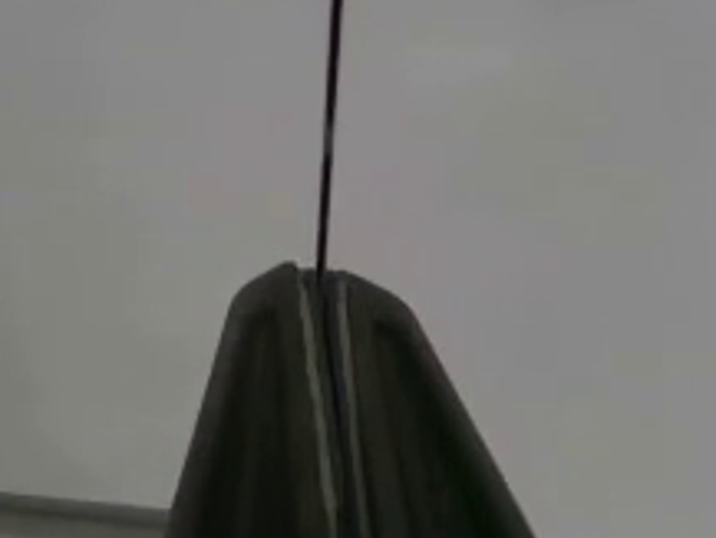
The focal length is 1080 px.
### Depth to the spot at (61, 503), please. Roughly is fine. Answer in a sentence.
The z-distance from the camera to the spot at (61, 503) is 81 centimetres.

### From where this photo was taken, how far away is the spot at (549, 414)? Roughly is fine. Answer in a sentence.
The estimated depth of the spot at (549, 414) from the camera is 67 centimetres.

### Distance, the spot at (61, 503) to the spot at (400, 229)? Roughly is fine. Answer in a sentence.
The spot at (61, 503) and the spot at (400, 229) sit about 42 centimetres from each other.

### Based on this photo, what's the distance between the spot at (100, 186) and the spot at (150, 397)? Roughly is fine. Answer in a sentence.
The 3D distance between the spot at (100, 186) and the spot at (150, 397) comes to 18 centimetres.

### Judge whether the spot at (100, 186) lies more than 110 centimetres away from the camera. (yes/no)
No

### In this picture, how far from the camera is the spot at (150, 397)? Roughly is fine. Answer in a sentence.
The image puts the spot at (150, 397) at a depth of 66 centimetres.

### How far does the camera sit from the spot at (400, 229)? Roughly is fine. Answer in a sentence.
In camera coordinates, the spot at (400, 229) has a depth of 54 centimetres.

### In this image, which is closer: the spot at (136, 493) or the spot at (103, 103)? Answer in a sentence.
Comparing the spot at (136, 493) with the spot at (103, 103), the nearer to the camera is the spot at (103, 103).

